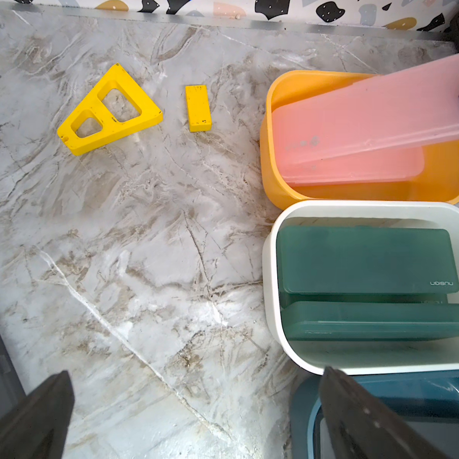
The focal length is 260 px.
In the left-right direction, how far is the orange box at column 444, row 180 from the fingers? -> right: 31.4 cm
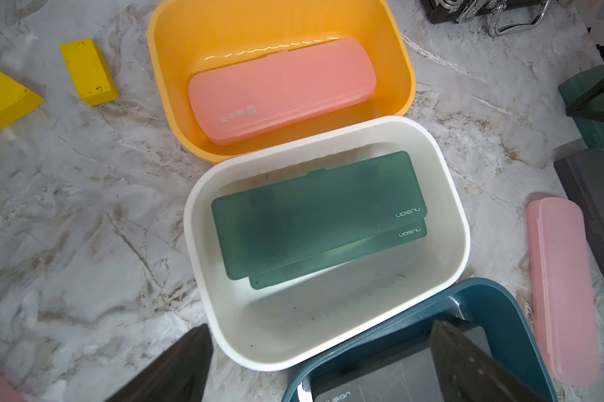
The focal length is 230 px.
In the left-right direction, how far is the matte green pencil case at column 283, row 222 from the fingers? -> left: 3.4 cm
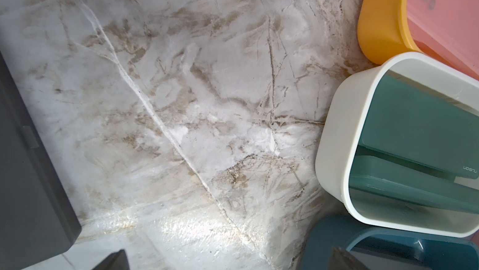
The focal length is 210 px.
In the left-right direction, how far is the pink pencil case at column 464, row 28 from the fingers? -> right: 26.8 cm
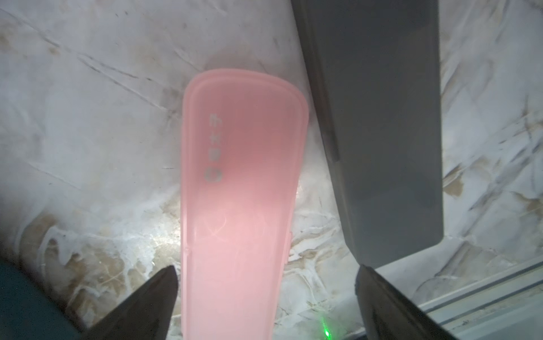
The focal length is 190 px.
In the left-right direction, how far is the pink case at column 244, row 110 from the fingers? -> left: 1.5 cm
